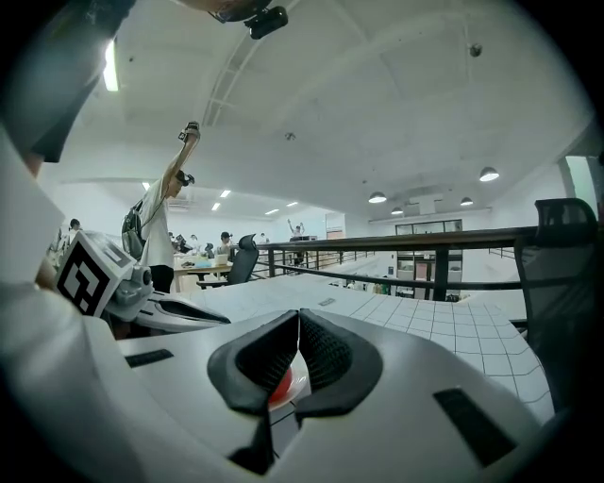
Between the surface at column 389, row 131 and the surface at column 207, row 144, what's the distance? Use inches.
It's about 151.5 in.
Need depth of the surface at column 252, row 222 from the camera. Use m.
5.289 m or so.
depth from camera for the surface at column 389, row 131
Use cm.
Somewhere near 245.3 cm.
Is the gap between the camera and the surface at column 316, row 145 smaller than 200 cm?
no
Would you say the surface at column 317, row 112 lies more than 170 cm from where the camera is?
yes
